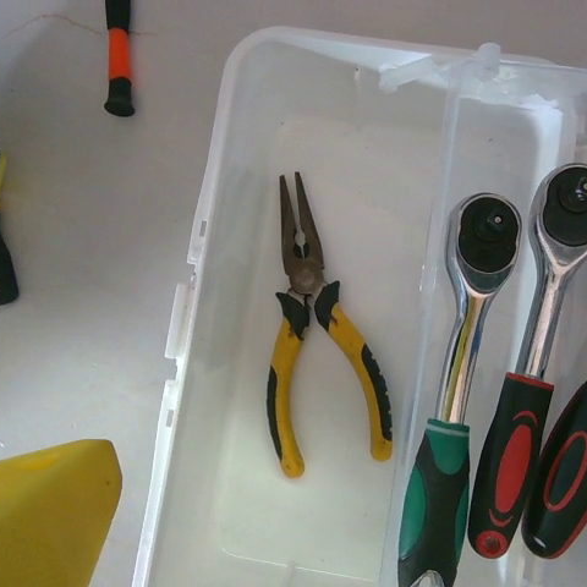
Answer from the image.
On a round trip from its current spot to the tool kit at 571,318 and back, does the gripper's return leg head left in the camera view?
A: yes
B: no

A

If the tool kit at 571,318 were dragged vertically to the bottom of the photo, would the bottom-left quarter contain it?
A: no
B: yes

A

